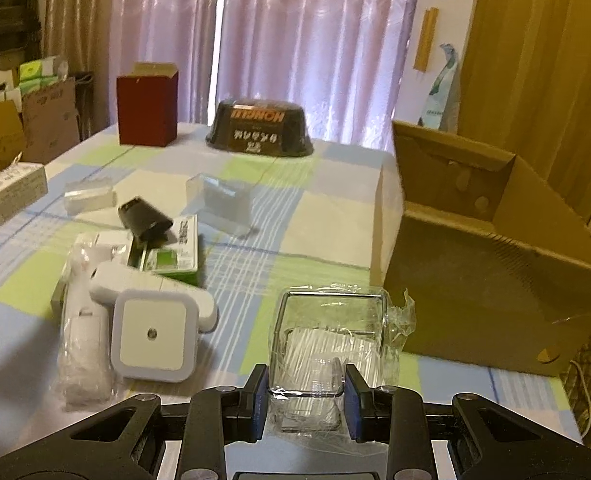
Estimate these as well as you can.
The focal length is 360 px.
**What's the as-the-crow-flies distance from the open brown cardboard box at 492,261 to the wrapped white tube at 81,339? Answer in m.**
I'd say 0.308 m.

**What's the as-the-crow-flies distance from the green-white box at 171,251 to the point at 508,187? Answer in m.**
I'd say 0.489 m.

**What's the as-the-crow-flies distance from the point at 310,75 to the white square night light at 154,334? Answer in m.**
I'd say 1.485 m.

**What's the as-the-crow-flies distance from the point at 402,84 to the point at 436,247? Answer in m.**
I'd say 1.301 m.

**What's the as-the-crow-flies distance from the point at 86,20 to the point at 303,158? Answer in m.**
I'd say 1.675 m.

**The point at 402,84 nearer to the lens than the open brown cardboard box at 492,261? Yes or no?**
No

